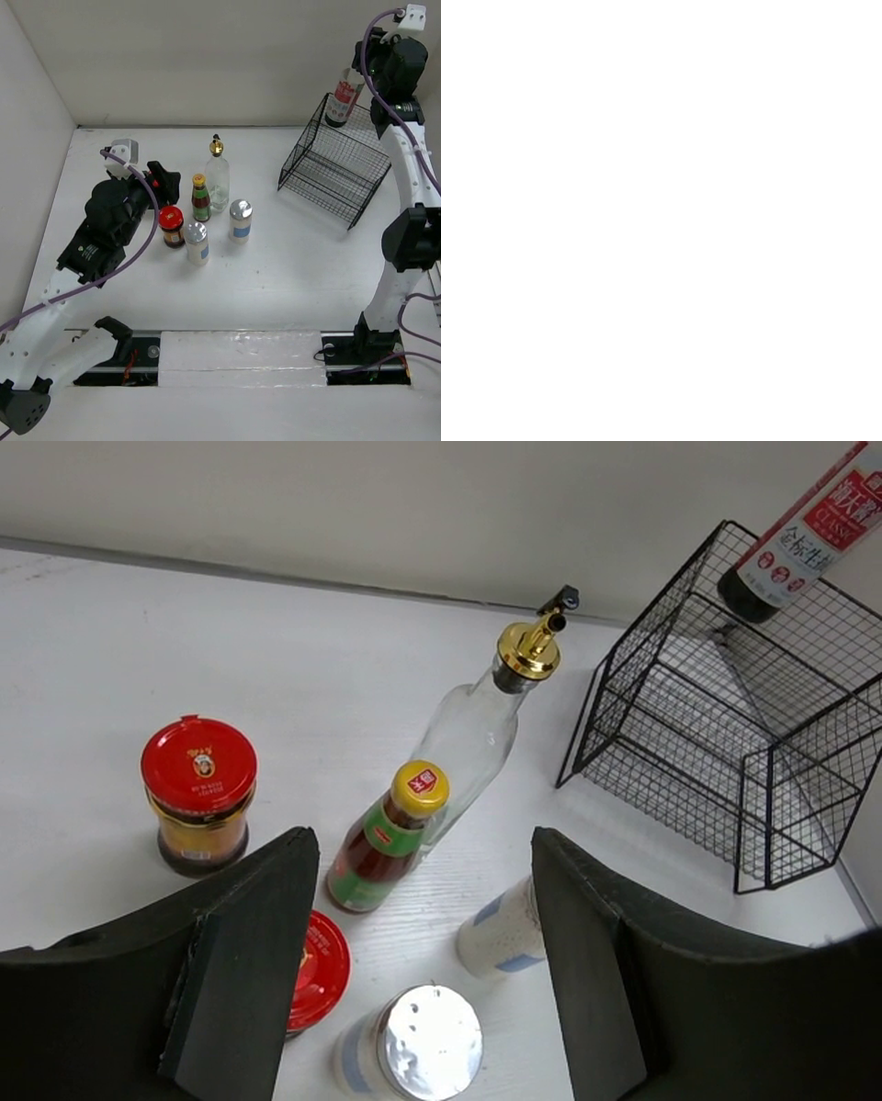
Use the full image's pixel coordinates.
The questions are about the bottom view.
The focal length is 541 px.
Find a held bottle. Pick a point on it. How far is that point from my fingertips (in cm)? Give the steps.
Where the fingertips would meet: at (423, 837), depth: about 14.9 cm
Held bottle: at (813, 531), depth: about 46.0 cm
Ahead = object depth - fingertip depth = 46.0 - 14.9 = 31.1 cm
Right of the fingertips: about 32.4 cm
Down from the fingertips: about -23.0 cm
Distance = sqrt(ahead^2 + right^2 + down^2) = sqrt(31.1^2 + 32.4^2 + (-23.0)^2) = 50.5 cm
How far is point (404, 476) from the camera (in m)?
0.552
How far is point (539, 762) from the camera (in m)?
0.605
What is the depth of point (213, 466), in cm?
50.0
